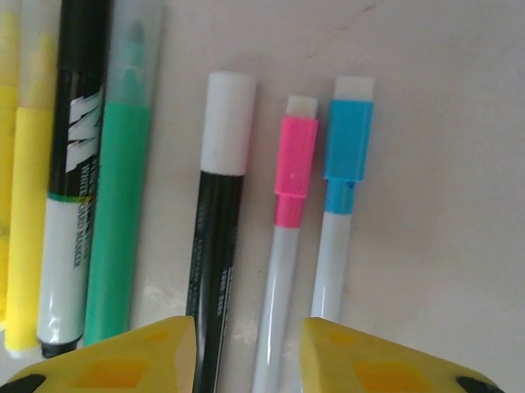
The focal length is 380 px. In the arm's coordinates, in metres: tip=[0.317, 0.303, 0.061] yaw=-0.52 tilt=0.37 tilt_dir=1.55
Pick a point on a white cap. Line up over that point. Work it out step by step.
White cap: at (227, 124)
Spot straight below the gripper: (267, 283)
Error right in the picture ≈ -0.012 m
Error up in the picture ≈ 0.053 m
Picture right, in the arm's axes = (cos(yaw), sin(yaw)) = (cos(-0.52), sin(-0.52)) = (0.868, -0.497)
Picture up, in the arm's axes = (-sin(yaw), cos(yaw)) = (0.497, 0.868)
Move = error right × picture right + error up × picture up = -0.012 × (0.868, -0.497) + 0.053 × (0.497, 0.868) = (0.016, 0.052) m
New position = tip + move = (0.317, 0.303) + (0.016, 0.052) = (0.333, 0.355) m
Distance to move = √(0.016² + 0.052²) = 0.054 m
Already lined up (within 0.02 m)? 0.054 ≥ 0.02, so no
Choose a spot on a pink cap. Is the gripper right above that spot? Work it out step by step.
Pink cap: at (295, 168)
Spot straight below the gripper: (267, 283)
Error right in the picture ≈ 0.009 m
Error up in the picture ≈ 0.039 m
Picture right, in the arm's axes = (cos(yaw), sin(yaw)) = (cos(-0.52), sin(-0.52)) = (0.868, -0.497)
Picture up, in the arm's axes = (-sin(yaw), cos(yaw)) = (0.497, 0.868)
Move = error right × picture right + error up × picture up = 0.009 × (0.868, -0.497) + 0.039 × (0.497, 0.868) = (0.027, 0.029) m
New position = tip + move = (0.317, 0.303) + (0.027, 0.029) = (0.344, 0.332) m
Distance to move = √(0.027² + 0.029²) = 0.040 m
Lined up (within 0.02 m)? 0.040 ≥ 0.02, so no
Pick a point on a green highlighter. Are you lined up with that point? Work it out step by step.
Green highlighter: at (119, 173)
Spot straight below the gripper: (267, 283)
Error right in the picture ≈ -0.050 m
Error up in the picture ≈ 0.036 m
Picture right, in the arm's axes = (cos(yaw), sin(yaw)) = (cos(-0.52), sin(-0.52)) = (0.868, -0.497)
Picture up, in the arm's axes = (-sin(yaw), cos(yaw)) = (0.497, 0.868)
Move = error right × picture right + error up × picture up = -0.050 × (0.868, -0.497) + 0.036 × (0.497, 0.868) = (-0.026, 0.056) m
New position = tip + move = (0.317, 0.303) + (-0.026, 0.056) = (0.291, 0.359) m
Distance to move = √((-0.026)² + 0.056²) = 0.062 m
Lined up (within 0.02 m)? 0.062 ≥ 0.02, so no
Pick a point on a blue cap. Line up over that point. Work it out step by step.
Blue cap: at (349, 142)
Spot straight below the gripper: (267, 283)
Error right in the picture ≈ 0.025 m
Error up in the picture ≈ 0.048 m
Picture right, in the arm's axes = (cos(yaw), sin(yaw)) = (cos(-0.52), sin(-0.52)) = (0.868, -0.497)
Picture up, in the arm's axes = (-sin(yaw), cos(yaw)) = (0.497, 0.868)
Move = error right × picture right + error up × picture up = 0.025 × (0.868, -0.497) + 0.048 × (0.497, 0.868) = (0.046, 0.029) m
New position = tip + move = (0.317, 0.303) + (0.046, 0.029) = (0.363, 0.332) m
Distance to move = √(0.046² + 0.029²) = 0.054 m
Already lined up (within 0.02 m)? 0.054 ≥ 0.02, so no
